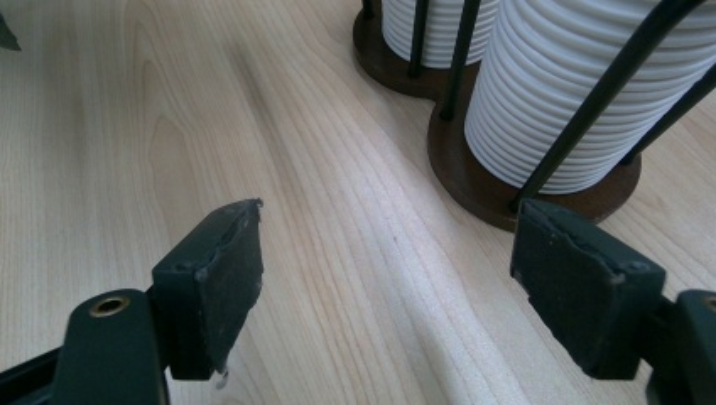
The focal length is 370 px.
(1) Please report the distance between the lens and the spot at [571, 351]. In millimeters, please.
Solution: It's about 76 millimeters away.
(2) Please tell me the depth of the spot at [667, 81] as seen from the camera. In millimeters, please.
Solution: Approximately 120 millimeters.
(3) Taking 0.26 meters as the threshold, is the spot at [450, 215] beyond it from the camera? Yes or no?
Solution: no
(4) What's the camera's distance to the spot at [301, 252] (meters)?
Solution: 0.181 meters, roughly.
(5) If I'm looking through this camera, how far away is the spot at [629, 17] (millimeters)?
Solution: I'd say 101 millimeters.
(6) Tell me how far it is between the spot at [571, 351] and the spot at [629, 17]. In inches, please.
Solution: 3.6 inches
